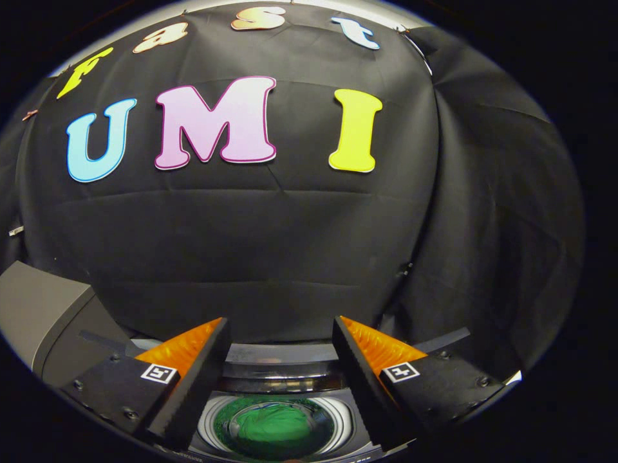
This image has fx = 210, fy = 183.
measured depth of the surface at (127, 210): 469 millimetres
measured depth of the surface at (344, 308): 849 millimetres
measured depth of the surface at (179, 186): 499 millimetres
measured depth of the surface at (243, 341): 801 millimetres
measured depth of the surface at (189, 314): 674 millimetres
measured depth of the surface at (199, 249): 587 millimetres
